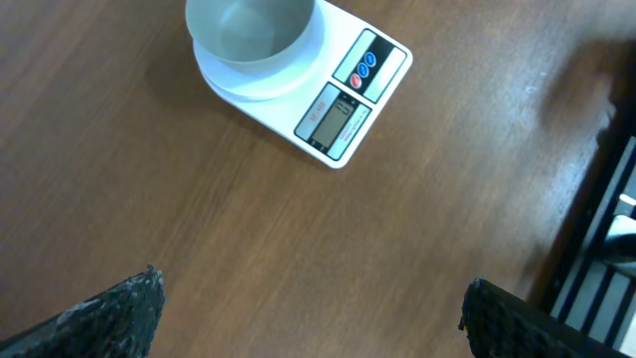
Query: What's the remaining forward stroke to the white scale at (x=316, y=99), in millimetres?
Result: About 268 millimetres, forward only.
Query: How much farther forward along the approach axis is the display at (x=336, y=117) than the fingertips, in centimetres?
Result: That'd be 25.7 centimetres.
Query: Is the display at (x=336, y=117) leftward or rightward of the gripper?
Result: For the display at (x=336, y=117), it's right.
